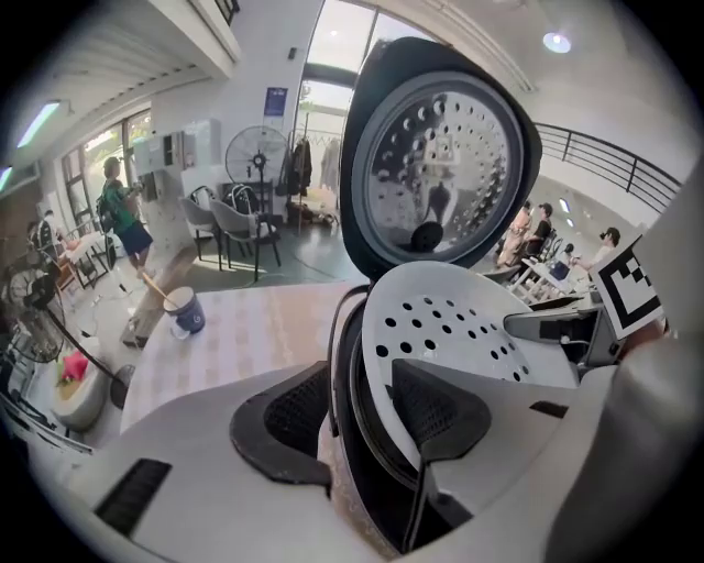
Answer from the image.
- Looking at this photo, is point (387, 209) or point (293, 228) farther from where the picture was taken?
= point (293, 228)
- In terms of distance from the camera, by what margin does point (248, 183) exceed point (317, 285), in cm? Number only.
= 141.0
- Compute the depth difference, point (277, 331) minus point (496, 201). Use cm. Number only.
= 16.8
